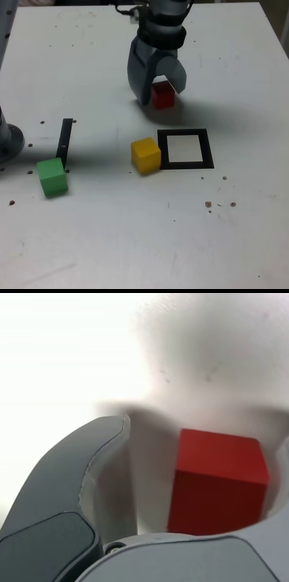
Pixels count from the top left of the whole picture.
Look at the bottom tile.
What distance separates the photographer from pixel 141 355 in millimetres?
144

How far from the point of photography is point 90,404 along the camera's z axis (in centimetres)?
16.2

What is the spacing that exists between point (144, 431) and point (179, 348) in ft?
0.159

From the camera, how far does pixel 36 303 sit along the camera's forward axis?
14.1cm

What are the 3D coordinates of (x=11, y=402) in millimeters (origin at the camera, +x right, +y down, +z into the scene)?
(-79, -21, 170)

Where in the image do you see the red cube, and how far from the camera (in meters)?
[219,483], 0.122 meters

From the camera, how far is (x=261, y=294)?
0.124 m

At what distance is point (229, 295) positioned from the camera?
0.415ft

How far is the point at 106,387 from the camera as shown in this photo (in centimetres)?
15.6

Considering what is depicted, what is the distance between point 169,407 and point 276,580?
0.111 m

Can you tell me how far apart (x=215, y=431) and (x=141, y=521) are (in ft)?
0.273

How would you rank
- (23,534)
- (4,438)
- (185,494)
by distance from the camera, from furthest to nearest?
(4,438) → (185,494) → (23,534)

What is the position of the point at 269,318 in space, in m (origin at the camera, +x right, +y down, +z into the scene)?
(0.053, -0.051, 0.128)

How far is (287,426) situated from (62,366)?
119mm

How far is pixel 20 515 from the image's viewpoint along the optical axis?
74mm

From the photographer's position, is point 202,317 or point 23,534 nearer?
point 23,534

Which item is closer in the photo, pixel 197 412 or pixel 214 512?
pixel 214 512

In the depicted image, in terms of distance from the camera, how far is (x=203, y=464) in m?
0.127
